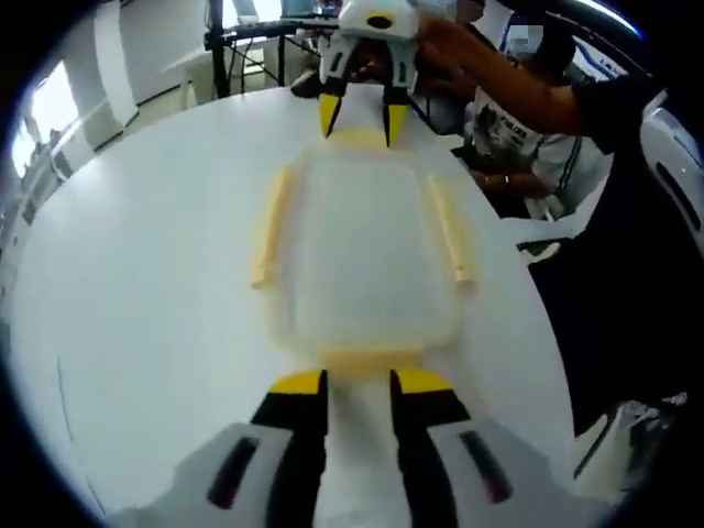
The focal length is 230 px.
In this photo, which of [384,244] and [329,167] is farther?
[329,167]

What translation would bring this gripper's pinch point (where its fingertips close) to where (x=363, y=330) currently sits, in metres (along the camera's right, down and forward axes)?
(0.007, -0.004, 0.030)

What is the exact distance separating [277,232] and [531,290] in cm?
25.3

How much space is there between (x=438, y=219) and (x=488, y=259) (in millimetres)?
64

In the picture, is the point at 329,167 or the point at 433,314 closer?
the point at 433,314

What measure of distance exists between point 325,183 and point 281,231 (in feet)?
0.23

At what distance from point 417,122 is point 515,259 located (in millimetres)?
254

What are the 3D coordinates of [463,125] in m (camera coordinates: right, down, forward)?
(0.509, -0.654, 0.872)

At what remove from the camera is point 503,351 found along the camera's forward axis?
0.513 ft

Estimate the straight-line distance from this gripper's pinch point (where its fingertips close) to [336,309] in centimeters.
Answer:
4.1

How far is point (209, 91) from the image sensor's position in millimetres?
1399

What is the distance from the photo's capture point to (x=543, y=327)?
0.17 m

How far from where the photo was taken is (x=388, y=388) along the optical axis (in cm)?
13.7

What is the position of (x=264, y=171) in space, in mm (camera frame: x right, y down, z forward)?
(-97, -97, 216)

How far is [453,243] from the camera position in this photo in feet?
0.65

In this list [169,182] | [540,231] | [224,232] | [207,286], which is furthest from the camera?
[540,231]

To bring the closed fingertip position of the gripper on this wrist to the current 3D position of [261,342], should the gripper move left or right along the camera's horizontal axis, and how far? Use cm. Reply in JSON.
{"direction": "left", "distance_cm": 6.2}

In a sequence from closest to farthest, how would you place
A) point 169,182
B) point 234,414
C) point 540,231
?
point 234,414 → point 169,182 → point 540,231

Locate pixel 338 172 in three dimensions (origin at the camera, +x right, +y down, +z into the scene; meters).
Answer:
(-0.019, -0.094, 0.226)

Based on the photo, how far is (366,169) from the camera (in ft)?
0.76

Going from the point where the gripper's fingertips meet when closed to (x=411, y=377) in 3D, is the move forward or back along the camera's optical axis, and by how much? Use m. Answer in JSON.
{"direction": "back", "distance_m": 0.030}

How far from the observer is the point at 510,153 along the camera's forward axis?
0.57 metres

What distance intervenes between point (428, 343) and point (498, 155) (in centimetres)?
76.5

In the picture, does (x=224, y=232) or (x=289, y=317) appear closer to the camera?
(x=289, y=317)

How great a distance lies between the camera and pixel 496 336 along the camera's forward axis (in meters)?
0.16

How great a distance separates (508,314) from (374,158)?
214 mm

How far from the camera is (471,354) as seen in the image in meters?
0.15
